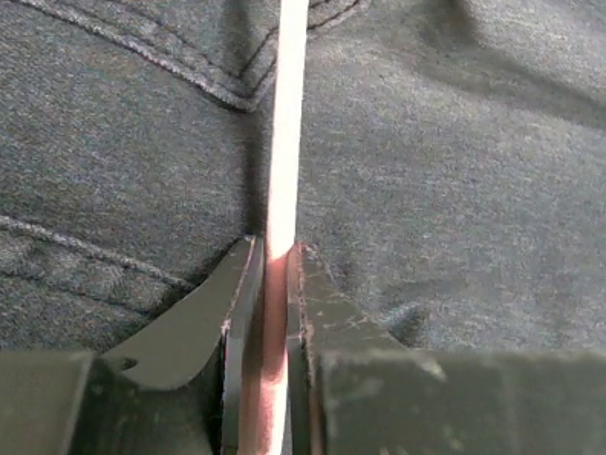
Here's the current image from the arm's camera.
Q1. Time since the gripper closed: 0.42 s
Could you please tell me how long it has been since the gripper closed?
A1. 0.42 s

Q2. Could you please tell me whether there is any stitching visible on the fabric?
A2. Yes, there is.

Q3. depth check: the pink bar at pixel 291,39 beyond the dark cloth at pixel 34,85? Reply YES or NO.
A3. YES

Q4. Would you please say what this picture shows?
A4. It shows a gripper holding a thin, pale pinkish rod in front of dark grey, denim-like cloth.

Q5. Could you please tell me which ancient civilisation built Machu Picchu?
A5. The Inca civilisation.

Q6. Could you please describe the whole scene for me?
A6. A thin, pale pinkish stick is held between the two dark jaws of a gripper. Behind it is dark grey denim-like fabric with visible seams and some soft creases.

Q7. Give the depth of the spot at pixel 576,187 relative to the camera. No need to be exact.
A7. around 22 centimeters

